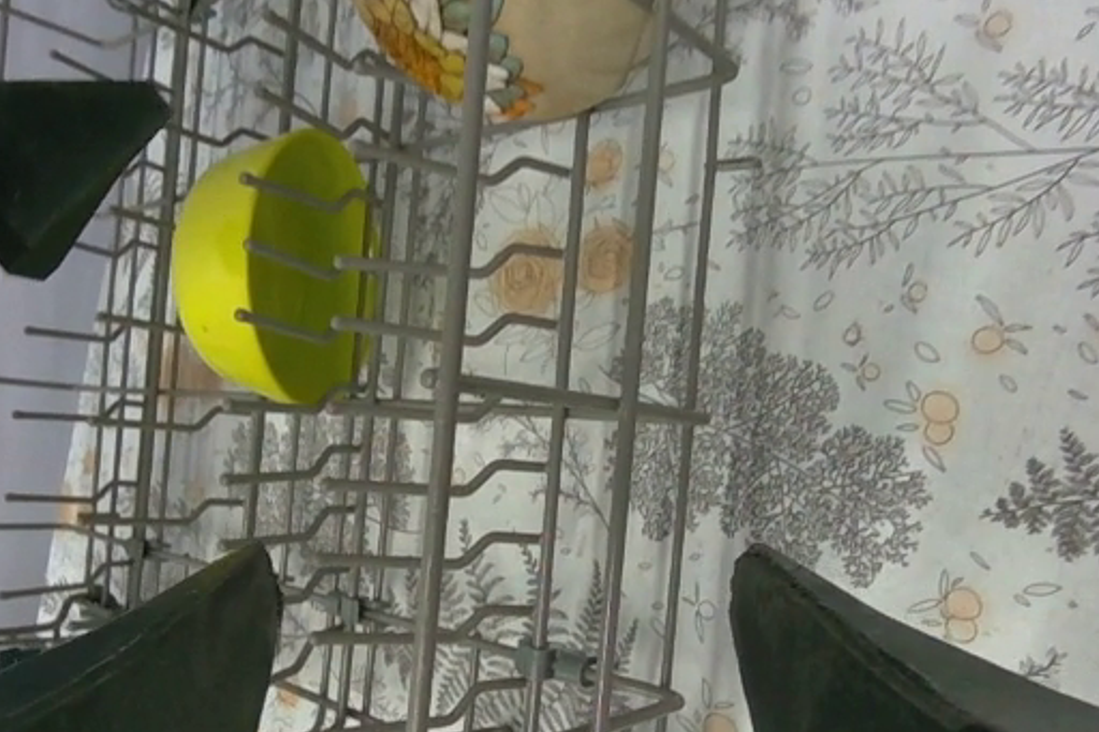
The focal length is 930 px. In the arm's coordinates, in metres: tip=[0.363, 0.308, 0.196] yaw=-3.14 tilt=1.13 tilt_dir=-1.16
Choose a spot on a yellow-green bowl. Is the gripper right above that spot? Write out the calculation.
Yellow-green bowl: pixel (228, 277)
Where the gripper would land: (899, 552)
Offset right in the picture ~ -0.186 m
Offset up in the picture ~ 0.098 m
Picture right, in the arm's axes = (cos(yaw), sin(yaw)) = (cos(-3.14), sin(-3.14)) = (-1.000, -0.002)
Picture up, in the arm's axes = (-sin(yaw), cos(yaw)) = (0.002, -1.000)
Move = offset right * picture right + offset up * picture up = -0.186 * (-1.000, -0.002) + 0.098 * (0.002, -1.000) = (0.186, -0.098) m
Goal = tip + move = (0.363, 0.308) + (0.186, -0.098) = (0.549, 0.210) m
Distance to move = sqrt(0.186**2 + (-0.098)**2) = 0.210 m
Lined up (within 0.02 m)? 0.210 >= 0.02, so no
